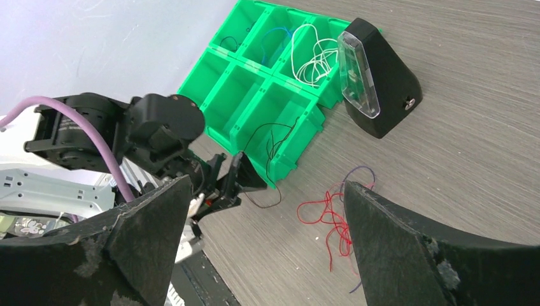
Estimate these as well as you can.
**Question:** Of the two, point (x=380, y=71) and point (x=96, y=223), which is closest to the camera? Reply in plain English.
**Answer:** Point (x=96, y=223) is closest.

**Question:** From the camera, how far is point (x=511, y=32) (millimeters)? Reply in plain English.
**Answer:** Its depth is about 429 millimetres.

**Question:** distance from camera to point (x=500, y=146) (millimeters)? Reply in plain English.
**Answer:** Depth: 390 millimetres.

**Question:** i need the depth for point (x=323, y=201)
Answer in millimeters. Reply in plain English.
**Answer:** I'd estimate 493 millimetres.

